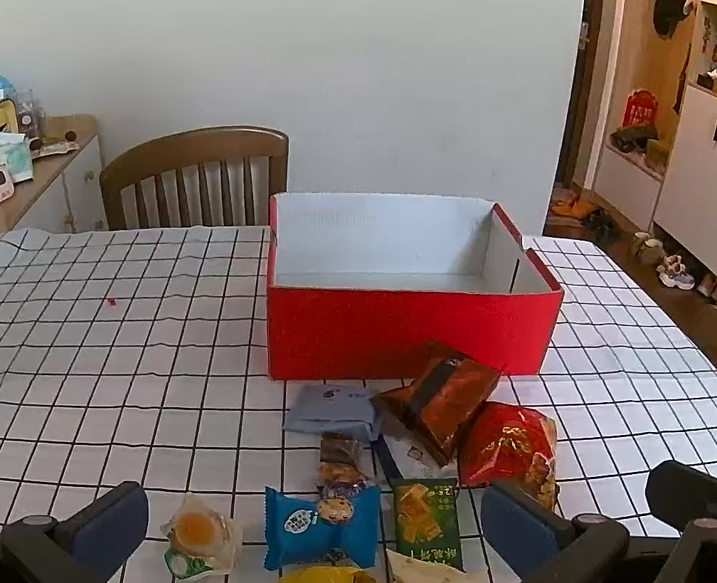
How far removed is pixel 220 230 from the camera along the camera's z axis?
76.8 centimetres

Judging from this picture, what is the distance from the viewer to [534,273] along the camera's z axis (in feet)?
1.773

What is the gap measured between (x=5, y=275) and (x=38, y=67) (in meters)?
0.791

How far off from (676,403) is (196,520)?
51.3 cm

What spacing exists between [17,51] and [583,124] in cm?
306.1

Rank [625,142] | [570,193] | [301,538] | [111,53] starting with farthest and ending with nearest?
[570,193] → [625,142] → [111,53] → [301,538]

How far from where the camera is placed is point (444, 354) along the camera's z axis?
47.3cm

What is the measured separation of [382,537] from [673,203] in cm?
267.9

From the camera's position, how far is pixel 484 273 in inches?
27.44

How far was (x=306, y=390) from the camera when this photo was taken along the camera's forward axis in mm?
486

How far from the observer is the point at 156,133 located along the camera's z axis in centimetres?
127.5

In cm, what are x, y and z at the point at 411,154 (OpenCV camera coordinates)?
(14.7, -37.6, 142.3)

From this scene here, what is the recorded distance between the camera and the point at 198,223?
1226 mm

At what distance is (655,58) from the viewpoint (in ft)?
8.782

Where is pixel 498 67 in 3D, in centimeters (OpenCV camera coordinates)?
(38.0, -60.8, 131.5)

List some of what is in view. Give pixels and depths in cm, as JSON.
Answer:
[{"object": "grey packet", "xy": [332, 410], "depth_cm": 45.6}, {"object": "brown bag", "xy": [439, 398], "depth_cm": 42.8}, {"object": "checked tablecloth", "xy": [37, 369], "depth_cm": 48.5}, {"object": "empty red box", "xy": [407, 330], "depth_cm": 48.2}, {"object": "blue packet", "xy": [321, 526], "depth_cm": 33.2}, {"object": "wooden chair", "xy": [197, 177], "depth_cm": 117.9}]

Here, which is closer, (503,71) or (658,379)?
(658,379)

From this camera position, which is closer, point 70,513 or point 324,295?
point 70,513
